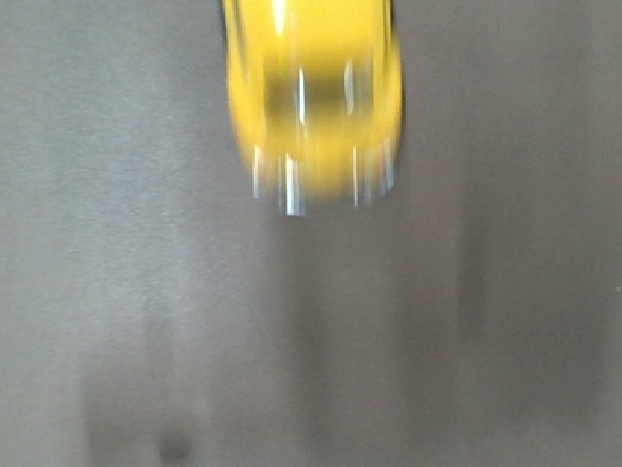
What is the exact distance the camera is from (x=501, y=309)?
0.179m

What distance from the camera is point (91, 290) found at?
172 mm

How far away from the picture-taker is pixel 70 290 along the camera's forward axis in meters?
0.172

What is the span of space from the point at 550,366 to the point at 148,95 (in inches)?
5.79

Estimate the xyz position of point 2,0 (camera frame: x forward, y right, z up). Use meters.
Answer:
(0.166, -0.085, 0.064)

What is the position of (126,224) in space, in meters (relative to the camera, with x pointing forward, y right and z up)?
(0.171, -0.053, 0.002)

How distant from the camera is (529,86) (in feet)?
0.576

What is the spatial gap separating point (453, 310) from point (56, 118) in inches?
5.06

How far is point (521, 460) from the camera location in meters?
0.182

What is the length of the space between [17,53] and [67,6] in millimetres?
19

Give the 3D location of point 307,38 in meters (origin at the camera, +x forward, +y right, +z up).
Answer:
(0.134, -0.001, 0.044)

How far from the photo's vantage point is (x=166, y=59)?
0.556 ft

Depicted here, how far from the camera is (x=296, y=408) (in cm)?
17.7

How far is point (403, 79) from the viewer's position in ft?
0.569

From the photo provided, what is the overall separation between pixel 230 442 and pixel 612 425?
0.404 ft

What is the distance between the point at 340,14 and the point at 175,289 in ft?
0.293

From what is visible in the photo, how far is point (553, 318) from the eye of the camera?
0.591ft

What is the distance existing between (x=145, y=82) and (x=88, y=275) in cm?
5.8
